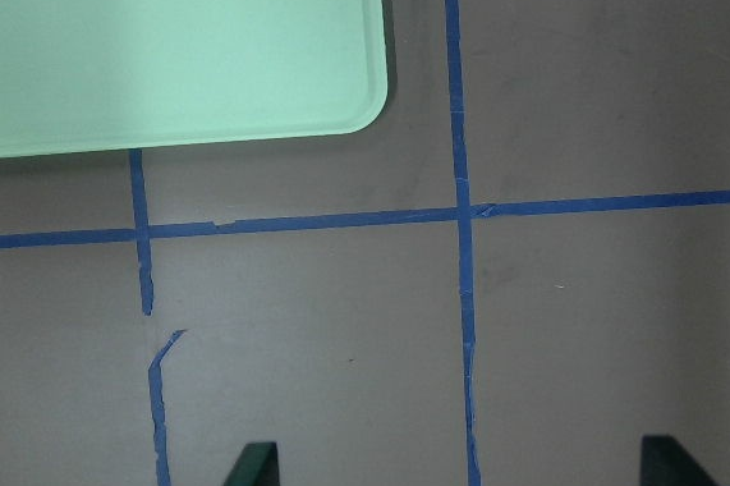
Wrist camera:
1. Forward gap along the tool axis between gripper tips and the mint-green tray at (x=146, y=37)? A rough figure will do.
Around 29 cm forward.
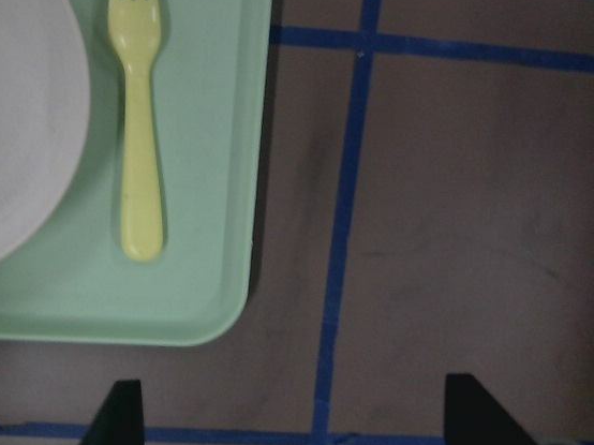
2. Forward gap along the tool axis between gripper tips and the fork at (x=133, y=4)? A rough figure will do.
Around 10 cm forward.
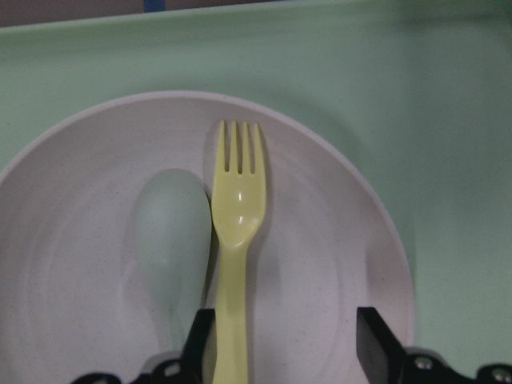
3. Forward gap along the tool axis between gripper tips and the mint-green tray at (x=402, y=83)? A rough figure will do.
Around 3 cm forward.
